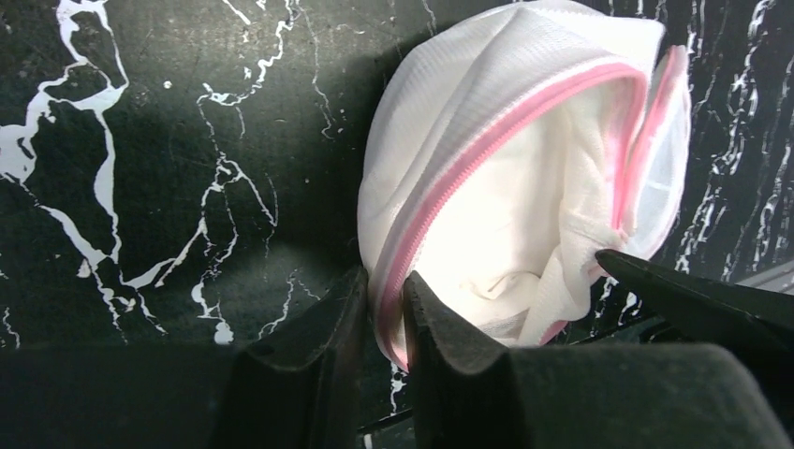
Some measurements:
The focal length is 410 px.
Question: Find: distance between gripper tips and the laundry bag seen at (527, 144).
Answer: Around 11.2 centimeters.

